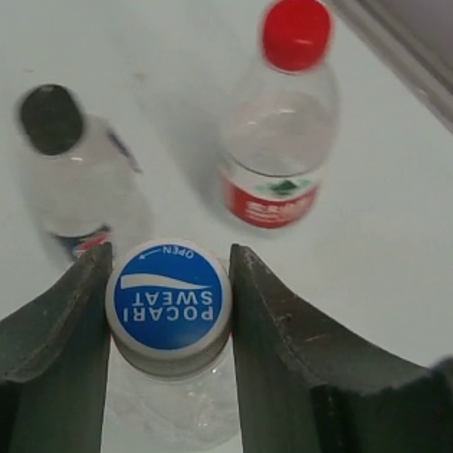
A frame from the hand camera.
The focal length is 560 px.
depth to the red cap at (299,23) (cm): 24.8
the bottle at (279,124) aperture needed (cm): 5.7
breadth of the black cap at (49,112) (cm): 2.8
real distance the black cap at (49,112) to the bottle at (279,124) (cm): 11.6
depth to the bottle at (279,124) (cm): 28.9
